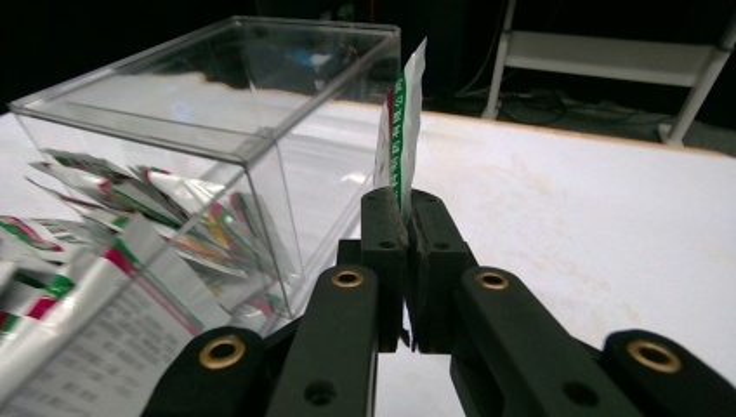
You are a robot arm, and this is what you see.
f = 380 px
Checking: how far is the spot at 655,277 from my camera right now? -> 0.23 m from the camera.
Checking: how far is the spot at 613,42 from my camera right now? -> 1.47 m from the camera.
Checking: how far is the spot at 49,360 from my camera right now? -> 0.10 m from the camera.
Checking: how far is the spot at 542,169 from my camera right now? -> 0.33 m from the camera.
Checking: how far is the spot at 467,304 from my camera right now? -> 0.07 m from the camera.
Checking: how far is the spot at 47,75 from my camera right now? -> 1.03 m from the camera.
